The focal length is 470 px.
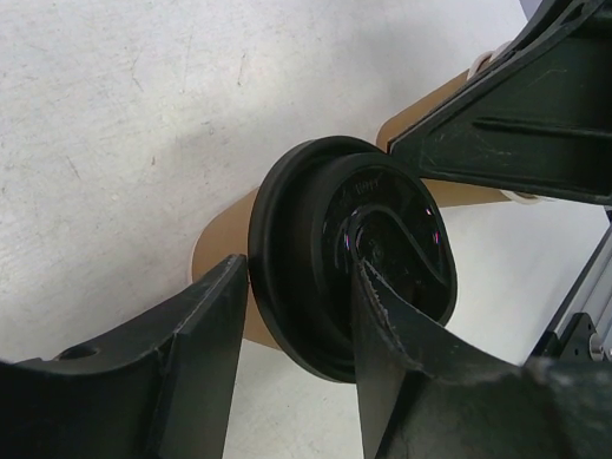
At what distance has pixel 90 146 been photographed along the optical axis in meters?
0.21

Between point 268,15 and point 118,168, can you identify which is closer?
point 118,168

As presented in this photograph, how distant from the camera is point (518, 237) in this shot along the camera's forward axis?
1.330 feet

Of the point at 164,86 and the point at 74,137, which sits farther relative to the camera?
the point at 164,86

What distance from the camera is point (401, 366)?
0.07 metres

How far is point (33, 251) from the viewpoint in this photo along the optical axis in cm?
18.9

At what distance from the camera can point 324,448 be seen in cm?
25.8

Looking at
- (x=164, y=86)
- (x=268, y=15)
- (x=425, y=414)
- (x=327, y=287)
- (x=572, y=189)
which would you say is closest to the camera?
(x=425, y=414)

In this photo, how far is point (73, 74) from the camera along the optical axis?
20.8 centimetres

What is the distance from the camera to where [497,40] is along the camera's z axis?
435mm

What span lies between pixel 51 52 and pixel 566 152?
218 millimetres

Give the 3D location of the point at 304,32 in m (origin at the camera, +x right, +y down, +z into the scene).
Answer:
(-0.001, -0.126, 0.293)

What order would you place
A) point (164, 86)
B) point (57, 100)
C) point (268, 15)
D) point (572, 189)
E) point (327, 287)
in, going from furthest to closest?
1. point (268, 15)
2. point (164, 86)
3. point (57, 100)
4. point (572, 189)
5. point (327, 287)

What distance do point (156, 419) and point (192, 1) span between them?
239 mm

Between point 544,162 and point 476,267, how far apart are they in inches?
8.20

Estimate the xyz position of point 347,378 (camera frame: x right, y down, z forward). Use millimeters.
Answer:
(13, 48, 150)

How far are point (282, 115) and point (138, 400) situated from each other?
23.0 centimetres

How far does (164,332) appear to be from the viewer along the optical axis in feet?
0.28

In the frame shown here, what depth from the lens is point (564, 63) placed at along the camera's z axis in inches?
6.22

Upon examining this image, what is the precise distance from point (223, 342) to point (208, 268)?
0.327 ft

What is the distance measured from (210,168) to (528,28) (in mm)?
159

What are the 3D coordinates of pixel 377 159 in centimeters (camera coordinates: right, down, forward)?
(2.5, -2.4, 15.9)

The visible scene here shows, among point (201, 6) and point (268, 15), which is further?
point (268, 15)
